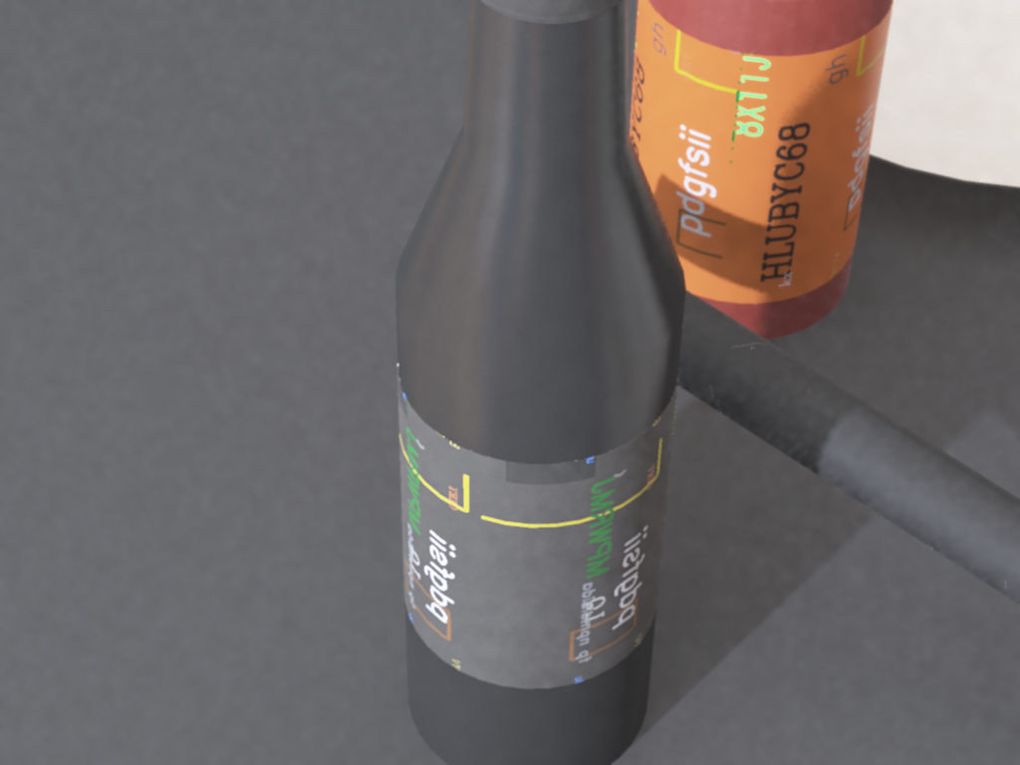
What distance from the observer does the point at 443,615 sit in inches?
20.20

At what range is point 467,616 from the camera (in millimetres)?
507

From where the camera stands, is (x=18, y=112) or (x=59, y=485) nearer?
(x=59, y=485)

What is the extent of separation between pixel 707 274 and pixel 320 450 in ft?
0.392

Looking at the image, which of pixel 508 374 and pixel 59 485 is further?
pixel 59 485

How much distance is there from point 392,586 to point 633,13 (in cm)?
26.1

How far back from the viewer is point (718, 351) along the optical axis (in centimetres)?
56.5

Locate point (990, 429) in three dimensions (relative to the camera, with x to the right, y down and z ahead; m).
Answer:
(0.133, 0.013, 0.635)

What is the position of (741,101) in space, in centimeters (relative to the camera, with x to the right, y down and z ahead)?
(6.1, -7.4, 59.8)

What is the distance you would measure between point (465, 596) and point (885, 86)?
0.996 ft

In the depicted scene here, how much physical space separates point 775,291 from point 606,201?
21.5cm

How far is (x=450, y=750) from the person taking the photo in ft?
1.798

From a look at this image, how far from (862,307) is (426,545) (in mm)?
214

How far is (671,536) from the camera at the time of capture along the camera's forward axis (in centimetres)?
60.6

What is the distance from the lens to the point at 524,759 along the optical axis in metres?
0.539

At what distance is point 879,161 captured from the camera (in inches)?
28.20

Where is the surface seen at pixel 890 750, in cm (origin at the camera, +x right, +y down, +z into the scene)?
(9.3, 9.0, 55.8)

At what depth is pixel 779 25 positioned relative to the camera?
58.0 centimetres

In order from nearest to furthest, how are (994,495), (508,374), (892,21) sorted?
(508,374)
(994,495)
(892,21)

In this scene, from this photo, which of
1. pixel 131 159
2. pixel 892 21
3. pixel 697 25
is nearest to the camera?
pixel 697 25

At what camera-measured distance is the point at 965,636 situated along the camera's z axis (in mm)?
583

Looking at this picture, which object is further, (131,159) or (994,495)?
(131,159)

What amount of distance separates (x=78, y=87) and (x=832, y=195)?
0.256m
